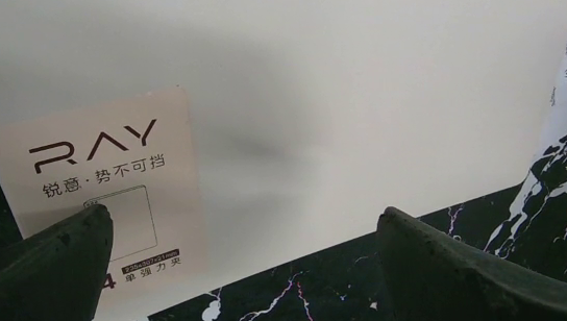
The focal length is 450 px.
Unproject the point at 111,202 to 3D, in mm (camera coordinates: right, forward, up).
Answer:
(-64, 162, -16)

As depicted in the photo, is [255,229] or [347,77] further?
[255,229]

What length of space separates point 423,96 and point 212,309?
5.30 inches

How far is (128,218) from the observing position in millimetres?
168

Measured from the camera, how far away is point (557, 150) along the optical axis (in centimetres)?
25.3

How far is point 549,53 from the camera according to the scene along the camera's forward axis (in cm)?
20.9

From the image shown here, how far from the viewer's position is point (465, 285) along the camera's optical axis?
3.68 inches

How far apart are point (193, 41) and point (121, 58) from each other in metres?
0.02

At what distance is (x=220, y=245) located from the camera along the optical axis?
192mm

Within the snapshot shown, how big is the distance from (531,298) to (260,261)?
0.14 metres

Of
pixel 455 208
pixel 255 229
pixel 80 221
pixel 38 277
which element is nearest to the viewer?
pixel 38 277

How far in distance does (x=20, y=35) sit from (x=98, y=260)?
7.1 cm

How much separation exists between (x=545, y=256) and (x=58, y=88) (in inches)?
12.07

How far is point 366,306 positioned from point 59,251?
190 millimetres

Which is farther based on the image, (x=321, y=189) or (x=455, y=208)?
(x=455, y=208)

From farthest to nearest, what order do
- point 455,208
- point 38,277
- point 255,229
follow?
point 455,208
point 255,229
point 38,277

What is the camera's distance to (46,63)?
0.13 m

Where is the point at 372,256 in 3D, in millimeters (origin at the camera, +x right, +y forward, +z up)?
(45, 237, -50)

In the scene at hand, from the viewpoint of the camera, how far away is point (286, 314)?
23.2 cm

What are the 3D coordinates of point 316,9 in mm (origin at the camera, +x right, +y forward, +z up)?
(11, 156, 52)

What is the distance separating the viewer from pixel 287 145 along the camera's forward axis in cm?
17.9

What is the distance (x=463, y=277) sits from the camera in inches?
3.71
